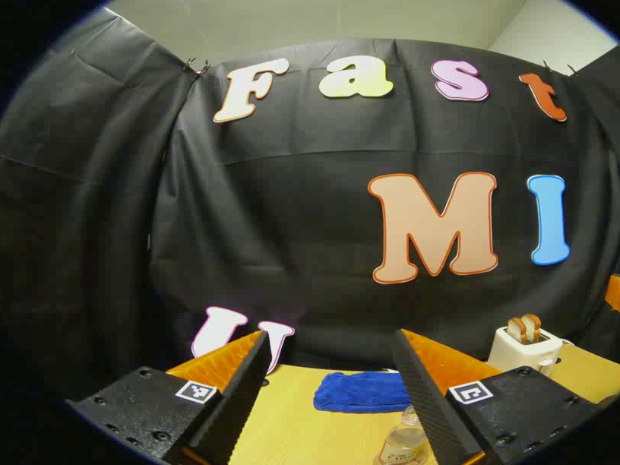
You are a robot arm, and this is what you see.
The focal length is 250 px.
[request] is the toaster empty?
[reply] no, there's bread in it
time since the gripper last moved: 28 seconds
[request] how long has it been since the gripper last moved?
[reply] 28 seconds
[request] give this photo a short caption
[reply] robot gripper facing a letter-covered black curtain
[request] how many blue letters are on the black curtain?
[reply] one
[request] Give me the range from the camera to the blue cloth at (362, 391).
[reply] 421 mm
